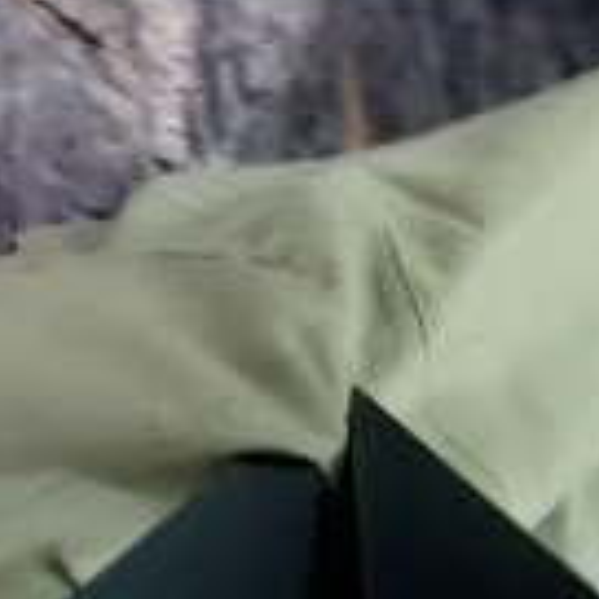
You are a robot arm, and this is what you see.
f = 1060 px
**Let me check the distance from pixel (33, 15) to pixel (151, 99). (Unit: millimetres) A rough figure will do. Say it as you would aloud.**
forty-six millimetres

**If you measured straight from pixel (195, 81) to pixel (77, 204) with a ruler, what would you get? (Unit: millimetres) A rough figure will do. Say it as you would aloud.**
fifty-eight millimetres

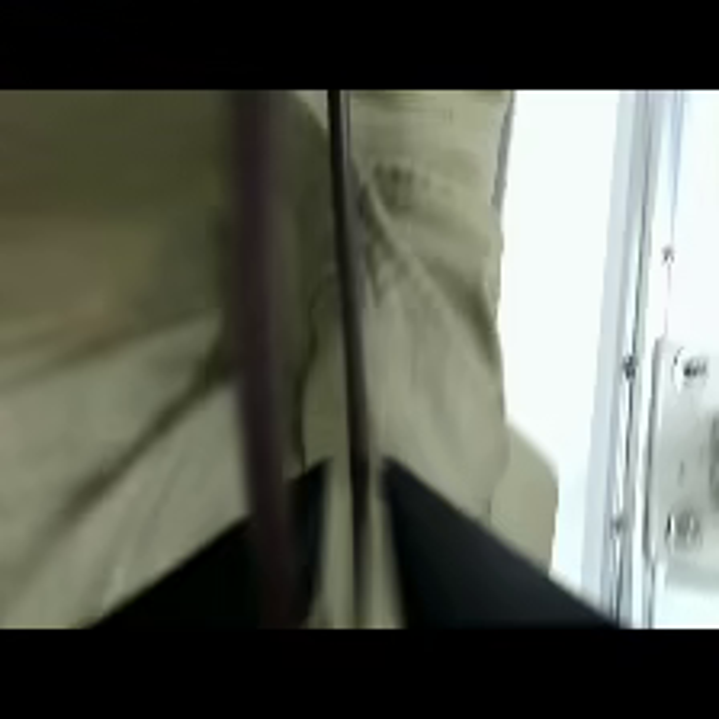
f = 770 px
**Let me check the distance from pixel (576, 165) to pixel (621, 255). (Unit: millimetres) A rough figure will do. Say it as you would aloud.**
forty-eight millimetres

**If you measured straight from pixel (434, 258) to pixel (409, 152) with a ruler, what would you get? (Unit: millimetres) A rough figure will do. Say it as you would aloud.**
forty-six millimetres

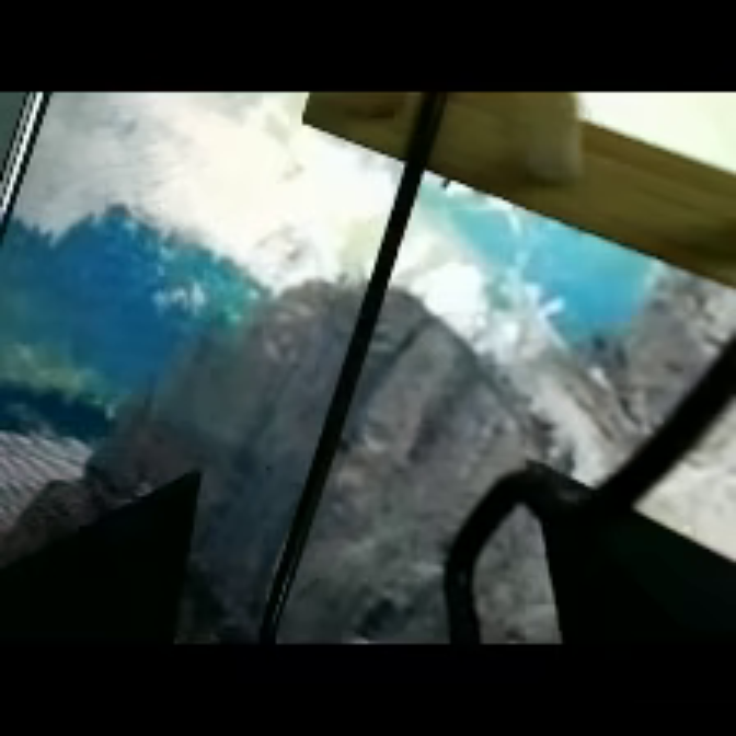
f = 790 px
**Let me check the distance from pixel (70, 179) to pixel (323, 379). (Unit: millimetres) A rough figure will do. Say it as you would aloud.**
eighty-seven millimetres

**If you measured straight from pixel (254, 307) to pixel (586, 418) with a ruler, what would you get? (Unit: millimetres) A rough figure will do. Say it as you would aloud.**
eighty-five millimetres

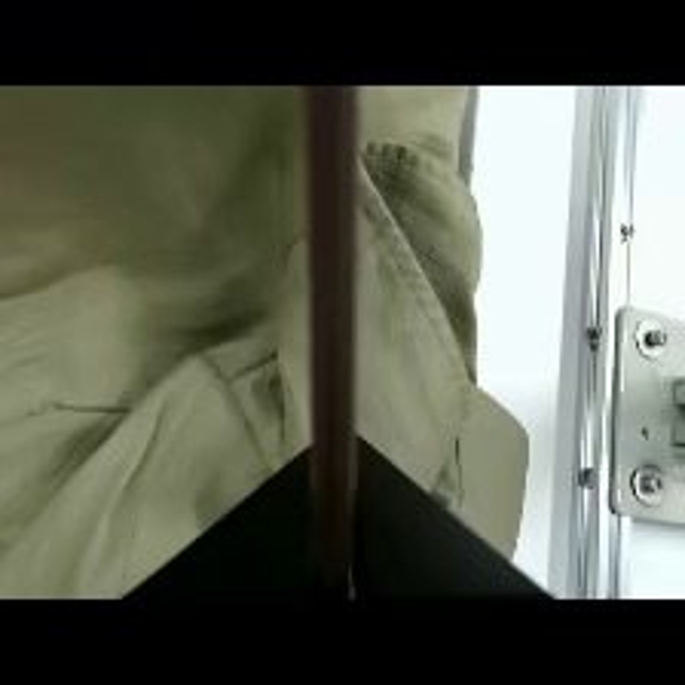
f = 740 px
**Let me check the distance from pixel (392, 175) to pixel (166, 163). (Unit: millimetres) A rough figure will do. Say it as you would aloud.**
ninety-one millimetres

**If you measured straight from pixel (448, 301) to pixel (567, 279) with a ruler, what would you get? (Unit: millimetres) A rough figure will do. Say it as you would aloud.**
ninety-three millimetres

